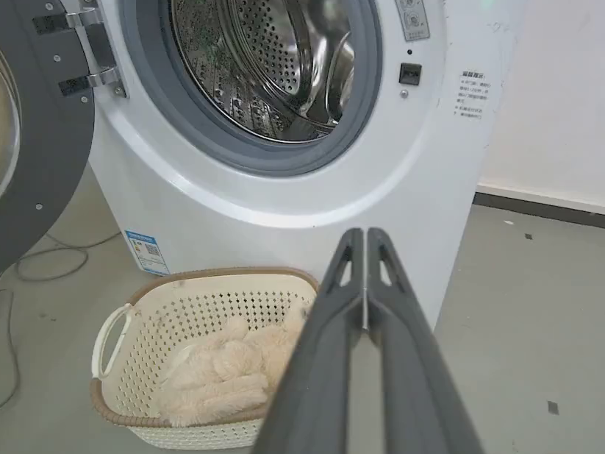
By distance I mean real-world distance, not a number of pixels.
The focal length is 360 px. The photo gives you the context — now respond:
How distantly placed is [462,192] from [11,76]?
0.540 meters

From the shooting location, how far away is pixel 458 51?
33.0 centimetres

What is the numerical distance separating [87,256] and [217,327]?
447 mm

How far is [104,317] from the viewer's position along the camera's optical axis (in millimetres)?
782

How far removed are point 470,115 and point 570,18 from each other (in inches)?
22.67

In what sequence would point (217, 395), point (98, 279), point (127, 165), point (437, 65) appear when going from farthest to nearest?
1. point (98, 279)
2. point (127, 165)
3. point (217, 395)
4. point (437, 65)

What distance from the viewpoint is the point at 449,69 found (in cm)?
34.4

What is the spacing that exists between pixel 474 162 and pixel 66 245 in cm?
97.8

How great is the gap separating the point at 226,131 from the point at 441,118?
35.0cm

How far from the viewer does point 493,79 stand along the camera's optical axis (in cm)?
33.2

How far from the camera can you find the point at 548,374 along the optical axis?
59.4 cm

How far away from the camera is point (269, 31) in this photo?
808 mm

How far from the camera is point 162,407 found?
18.10 inches

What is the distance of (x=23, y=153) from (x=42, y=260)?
555 mm

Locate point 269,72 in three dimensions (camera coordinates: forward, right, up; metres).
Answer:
(0.867, -0.078, 0.367)

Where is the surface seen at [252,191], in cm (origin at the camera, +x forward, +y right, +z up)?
(58.0, -7.6, 5.5)

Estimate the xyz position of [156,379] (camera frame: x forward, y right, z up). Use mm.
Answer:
(627, -234, -247)

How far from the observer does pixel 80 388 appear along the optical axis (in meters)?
0.665

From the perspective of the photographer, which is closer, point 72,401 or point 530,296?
point 72,401

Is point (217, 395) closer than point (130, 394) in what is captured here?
Yes

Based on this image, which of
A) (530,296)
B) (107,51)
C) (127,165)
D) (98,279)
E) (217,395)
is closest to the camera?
(217,395)

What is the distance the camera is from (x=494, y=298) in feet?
2.416

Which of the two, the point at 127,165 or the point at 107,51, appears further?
the point at 127,165
